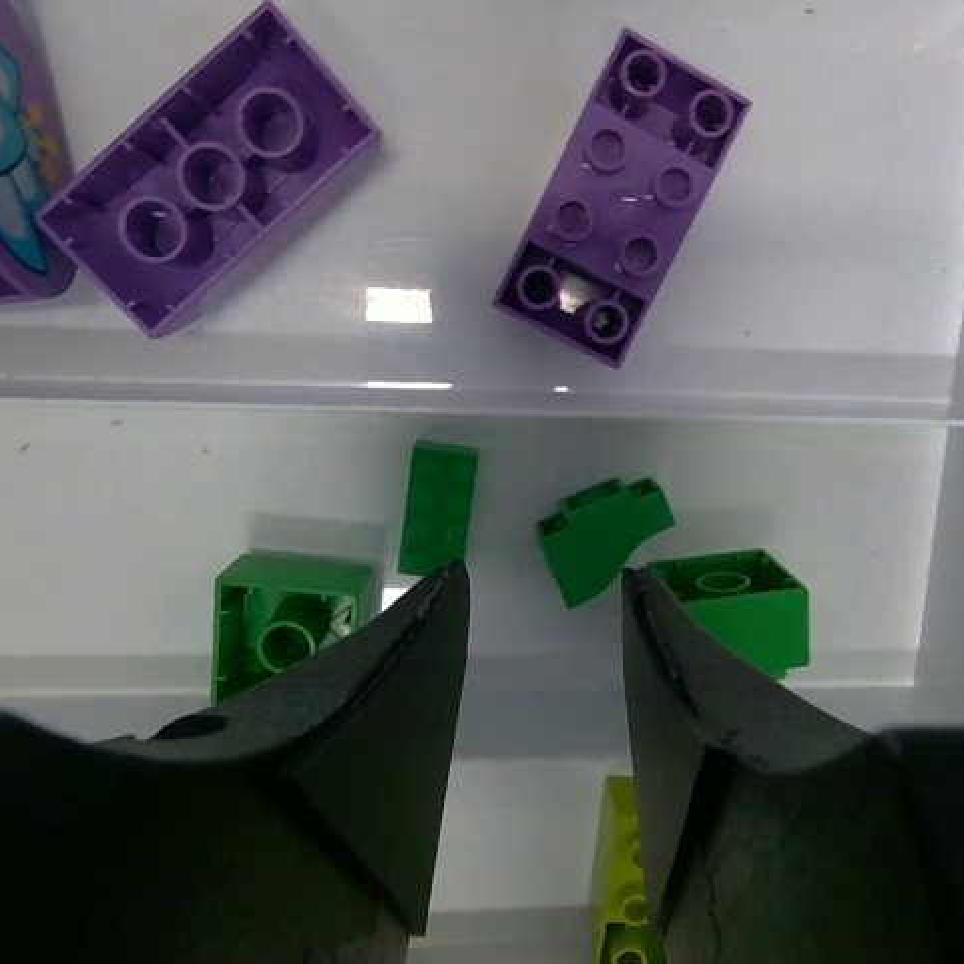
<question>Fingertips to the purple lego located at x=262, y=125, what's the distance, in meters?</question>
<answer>0.110 meters</answer>
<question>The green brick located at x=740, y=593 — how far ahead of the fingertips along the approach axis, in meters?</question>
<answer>0.016 meters</answer>
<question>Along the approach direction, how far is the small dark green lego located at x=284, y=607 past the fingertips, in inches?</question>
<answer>0.4 inches</answer>
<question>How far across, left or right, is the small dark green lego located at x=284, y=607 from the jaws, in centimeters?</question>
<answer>Left: 6.1 centimeters</answer>
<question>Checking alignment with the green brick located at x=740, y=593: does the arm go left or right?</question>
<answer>Right</answer>
